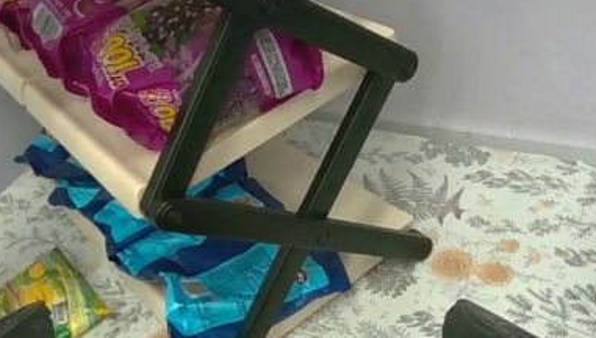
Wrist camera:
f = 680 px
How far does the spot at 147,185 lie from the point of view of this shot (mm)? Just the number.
450
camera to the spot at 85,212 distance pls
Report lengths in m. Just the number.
0.723
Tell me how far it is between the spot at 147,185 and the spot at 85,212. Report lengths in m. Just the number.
0.304
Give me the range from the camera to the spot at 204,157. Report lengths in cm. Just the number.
46.3
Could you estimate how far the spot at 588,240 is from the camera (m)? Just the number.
0.646
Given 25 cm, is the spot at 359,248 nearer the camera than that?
No
